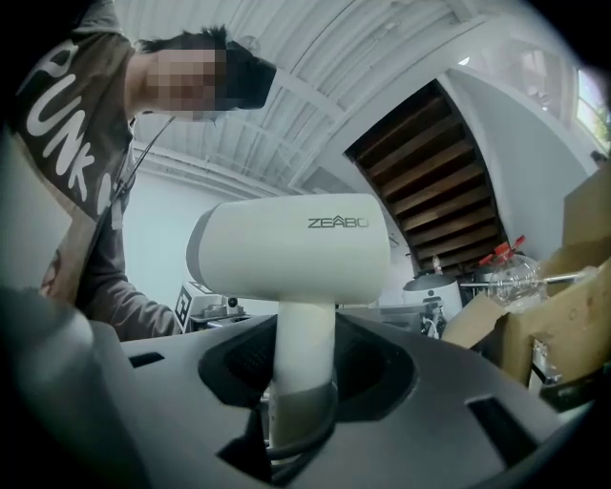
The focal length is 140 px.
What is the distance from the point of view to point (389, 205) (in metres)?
1.601

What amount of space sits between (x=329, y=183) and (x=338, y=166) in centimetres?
50.1

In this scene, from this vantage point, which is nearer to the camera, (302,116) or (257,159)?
(302,116)

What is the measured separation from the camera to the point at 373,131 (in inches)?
48.10

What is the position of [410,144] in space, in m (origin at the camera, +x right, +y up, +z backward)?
(1.086, 1.052, -1.139)

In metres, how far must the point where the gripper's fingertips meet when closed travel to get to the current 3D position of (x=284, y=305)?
0.027

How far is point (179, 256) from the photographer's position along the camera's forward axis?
140.5cm

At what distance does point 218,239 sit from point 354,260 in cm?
8.0

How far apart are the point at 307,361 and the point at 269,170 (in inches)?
89.42

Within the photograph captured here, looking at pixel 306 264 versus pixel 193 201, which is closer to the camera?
pixel 306 264

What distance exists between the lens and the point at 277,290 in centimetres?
8.1

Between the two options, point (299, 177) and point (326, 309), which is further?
point (299, 177)

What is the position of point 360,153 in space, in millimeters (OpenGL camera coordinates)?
(623, 1060, -1448)

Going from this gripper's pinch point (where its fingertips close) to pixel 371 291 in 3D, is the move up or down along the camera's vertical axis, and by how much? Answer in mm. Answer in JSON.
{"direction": "up", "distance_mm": 26}

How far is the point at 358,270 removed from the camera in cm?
7.2

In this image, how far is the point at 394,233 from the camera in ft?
10.259

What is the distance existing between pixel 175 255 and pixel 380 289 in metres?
2.067

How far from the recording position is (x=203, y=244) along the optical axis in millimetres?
80

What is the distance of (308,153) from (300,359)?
1969 millimetres

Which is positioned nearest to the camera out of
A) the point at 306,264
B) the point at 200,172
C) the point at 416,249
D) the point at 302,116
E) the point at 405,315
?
the point at 306,264

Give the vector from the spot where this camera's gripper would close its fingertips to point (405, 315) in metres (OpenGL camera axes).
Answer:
(0.423, -0.245, -0.396)

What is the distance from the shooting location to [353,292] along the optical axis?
0.077 meters

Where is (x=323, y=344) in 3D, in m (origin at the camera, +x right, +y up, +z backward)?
(0.010, -0.060, -0.077)

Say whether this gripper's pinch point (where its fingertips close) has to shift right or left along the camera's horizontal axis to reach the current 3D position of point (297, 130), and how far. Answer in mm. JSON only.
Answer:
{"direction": "left", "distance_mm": 97}

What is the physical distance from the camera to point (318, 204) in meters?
0.082

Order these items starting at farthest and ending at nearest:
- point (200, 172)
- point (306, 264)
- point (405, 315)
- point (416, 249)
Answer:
point (416, 249) > point (200, 172) > point (405, 315) > point (306, 264)

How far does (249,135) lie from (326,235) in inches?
79.55
